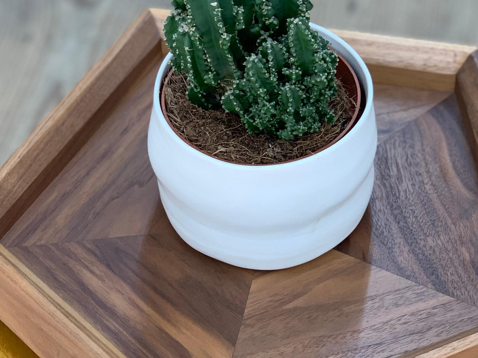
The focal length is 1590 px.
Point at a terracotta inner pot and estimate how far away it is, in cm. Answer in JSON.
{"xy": [340, 76], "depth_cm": 92.4}
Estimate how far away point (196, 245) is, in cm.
92.2
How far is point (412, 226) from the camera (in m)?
0.94
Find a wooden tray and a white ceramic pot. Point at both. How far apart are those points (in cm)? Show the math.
Wooden tray: pixel (278, 329), depth: about 88.7 cm
White ceramic pot: pixel (266, 193), depth: about 86.1 cm
Offset in the image plane: about 7.5 cm
Depth offset = 88.7 - 86.1 = 2.6 cm
Straight-line distance = sqrt(offset in the image plane^2 + depth offset^2) = sqrt(7.5^2 + 2.6^2) = 7.9 cm
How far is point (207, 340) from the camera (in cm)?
88.3
